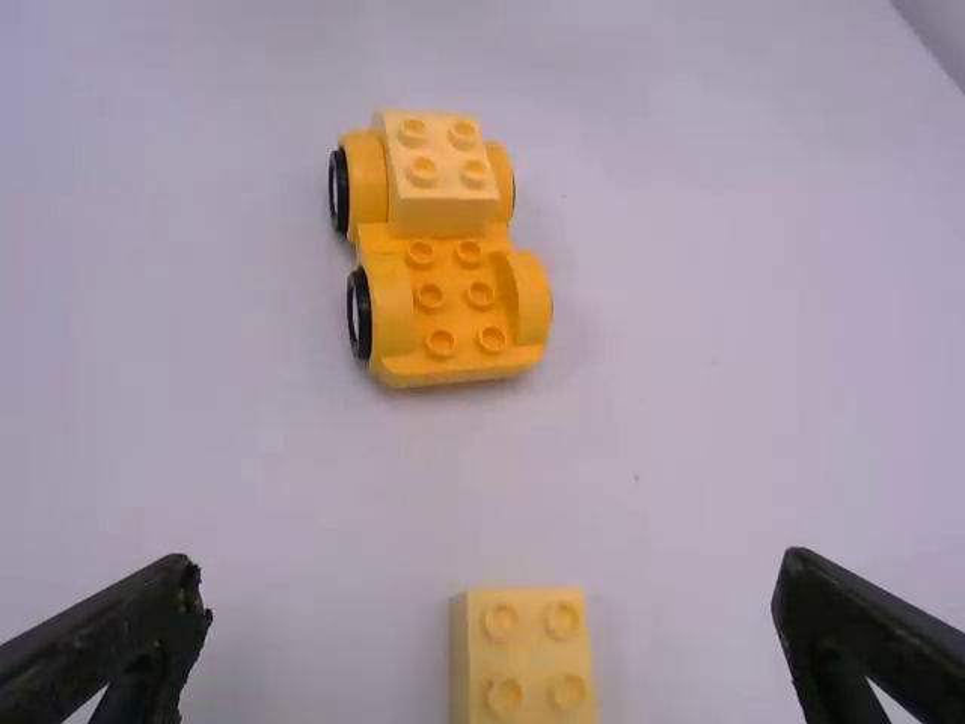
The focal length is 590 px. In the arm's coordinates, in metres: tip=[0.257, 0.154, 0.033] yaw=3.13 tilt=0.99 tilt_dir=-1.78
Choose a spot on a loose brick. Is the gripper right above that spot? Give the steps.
Loose brick: pixel (523, 658)
Going straight down, the gripper lands at: (408, 630)
Gap right in the picture ≈ 0.025 m
Gap up in the picture ≈ -0.007 m
Picture right, in the arm's axes = (cos(yaw), sin(yaw)) = (cos(3.13), sin(3.13)) = (-1.000, 0.012)
Picture up, in the arm's axes = (-sin(yaw), cos(yaw)) = (-0.012, -1.000)
Move = gap right * picture right + gap up * picture up = 0.025 * (-1.000, 0.012) + (-0.007) * (-0.012, -1.000) = (-0.025, 0.007) m
Goal = tip + move = (0.257, 0.154) + (-0.025, 0.007) = (0.232, 0.161) m
Distance to move = sqrt((-0.025)^2 + 0.007^2) = 0.026 m
Lined up (within 0.02 m)? 0.026 >= 0.02, so no
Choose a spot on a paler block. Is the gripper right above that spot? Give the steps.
Paler block: pixel (445, 204)
Going straight down, the gripper lands at: (408, 630)
Gap right in the picture ≈ -0.003 m
Gap up in the picture ≈ 0.114 m
Picture right, in the arm's axes = (cos(yaw), sin(yaw)) = (cos(3.13), sin(3.13)) = (-1.000, 0.012)
Picture up, in the arm's axes = (-sin(yaw), cos(yaw)) = (-0.012, -1.000)
Move = gap right * picture right + gap up * picture up = -0.003 * (-1.000, 0.012) + 0.114 * (-0.012, -1.000) = (0.002, -0.114) m
Goal = tip + move = (0.257, 0.154) + (0.002, -0.114) = (0.259, 0.040) m
Distance to move = sqrt(0.002^2 + (-0.114)^2) = 0.114 m
Lined up (within 0.02 m)? 0.114 >= 0.02, so no
